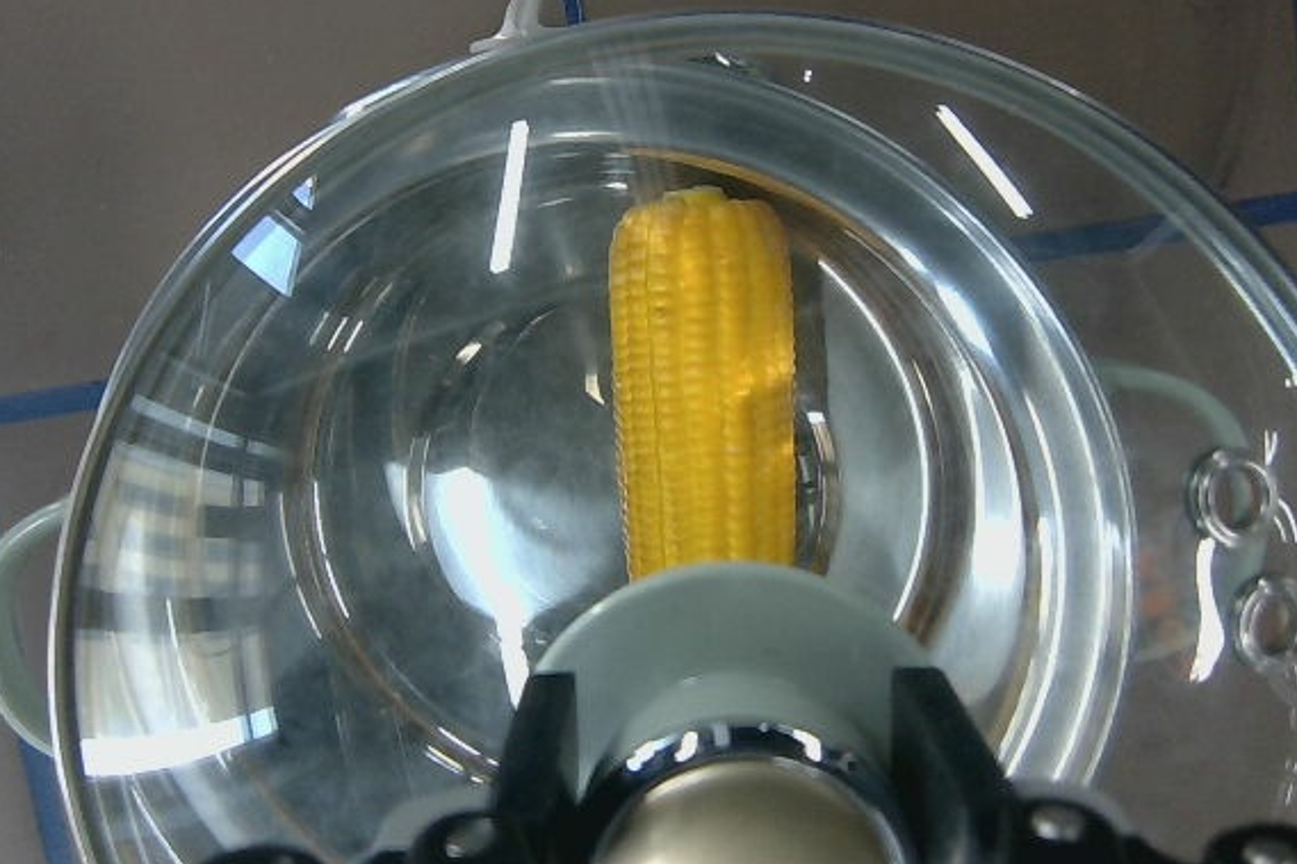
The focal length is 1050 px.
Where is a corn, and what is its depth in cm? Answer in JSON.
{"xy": [700, 258], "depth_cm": 26.5}
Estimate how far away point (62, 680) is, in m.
0.192
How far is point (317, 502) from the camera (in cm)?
27.3
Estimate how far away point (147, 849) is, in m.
0.200
